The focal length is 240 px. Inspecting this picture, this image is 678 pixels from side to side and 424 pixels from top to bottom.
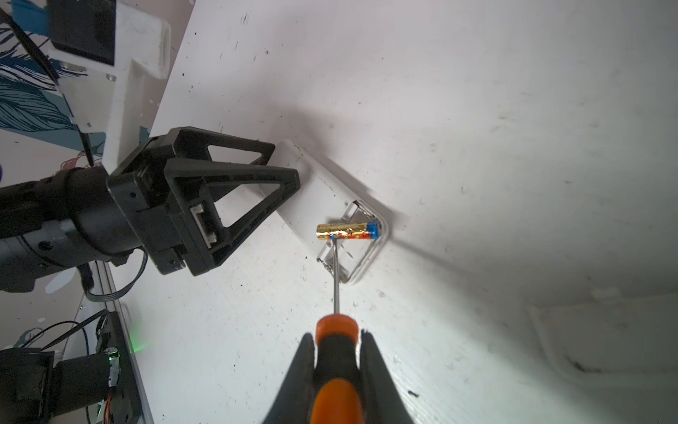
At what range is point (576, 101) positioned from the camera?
0.381 feet

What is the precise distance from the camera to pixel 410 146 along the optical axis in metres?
0.16

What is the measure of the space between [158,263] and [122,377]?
1.101 ft

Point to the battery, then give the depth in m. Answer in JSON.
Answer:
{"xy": [346, 231], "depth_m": 0.156}

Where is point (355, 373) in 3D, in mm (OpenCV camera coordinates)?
(5, 46, 72)

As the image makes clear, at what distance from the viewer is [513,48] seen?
0.14 metres

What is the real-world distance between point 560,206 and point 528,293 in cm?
4.1

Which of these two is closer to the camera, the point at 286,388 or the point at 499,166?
the point at 286,388

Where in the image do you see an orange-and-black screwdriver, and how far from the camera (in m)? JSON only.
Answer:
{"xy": [335, 352], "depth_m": 0.079}

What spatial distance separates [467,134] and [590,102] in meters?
0.05

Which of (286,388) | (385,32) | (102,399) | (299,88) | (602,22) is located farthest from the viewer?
(102,399)

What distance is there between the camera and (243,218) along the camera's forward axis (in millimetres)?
164

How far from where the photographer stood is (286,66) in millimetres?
256

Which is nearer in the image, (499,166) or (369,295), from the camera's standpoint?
(499,166)

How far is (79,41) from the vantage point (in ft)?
0.39

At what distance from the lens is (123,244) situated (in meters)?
0.16

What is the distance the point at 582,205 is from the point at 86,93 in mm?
263

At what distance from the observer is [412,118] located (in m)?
0.16

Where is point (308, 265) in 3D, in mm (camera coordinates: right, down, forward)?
(-24, 44, 194)
